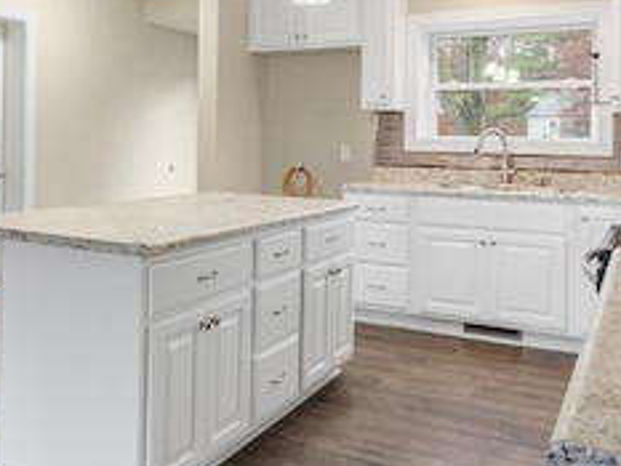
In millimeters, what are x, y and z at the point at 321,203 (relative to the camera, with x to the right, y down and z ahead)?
(28, -152, 3316)

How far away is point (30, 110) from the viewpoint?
4780 millimetres

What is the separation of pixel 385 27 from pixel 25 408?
344 cm

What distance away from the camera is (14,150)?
16.0ft

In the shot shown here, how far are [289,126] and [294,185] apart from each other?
1.58ft

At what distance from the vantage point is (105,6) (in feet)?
17.5

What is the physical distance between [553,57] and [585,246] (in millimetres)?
1334

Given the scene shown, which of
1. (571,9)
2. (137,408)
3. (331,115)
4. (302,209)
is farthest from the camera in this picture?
(331,115)

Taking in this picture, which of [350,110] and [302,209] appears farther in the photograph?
[350,110]

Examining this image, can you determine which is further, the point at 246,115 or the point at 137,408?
the point at 246,115

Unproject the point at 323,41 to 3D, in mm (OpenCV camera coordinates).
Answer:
(72, -1375, 4913)

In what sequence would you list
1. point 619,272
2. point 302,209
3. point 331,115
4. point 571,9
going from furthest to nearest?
1. point 331,115
2. point 571,9
3. point 302,209
4. point 619,272

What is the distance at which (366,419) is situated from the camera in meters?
3.21

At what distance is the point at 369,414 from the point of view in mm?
3270

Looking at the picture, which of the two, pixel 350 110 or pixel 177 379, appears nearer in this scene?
pixel 177 379

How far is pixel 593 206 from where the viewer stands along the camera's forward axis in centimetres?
412

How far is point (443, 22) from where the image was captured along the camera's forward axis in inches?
190

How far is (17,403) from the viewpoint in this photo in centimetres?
233

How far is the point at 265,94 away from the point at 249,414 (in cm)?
323

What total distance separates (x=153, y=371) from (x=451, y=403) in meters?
1.72

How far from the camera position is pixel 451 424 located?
126 inches

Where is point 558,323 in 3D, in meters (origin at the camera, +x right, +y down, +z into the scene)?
(1.33, 0.47, 4.25)

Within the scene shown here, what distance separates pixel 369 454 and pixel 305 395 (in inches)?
17.6
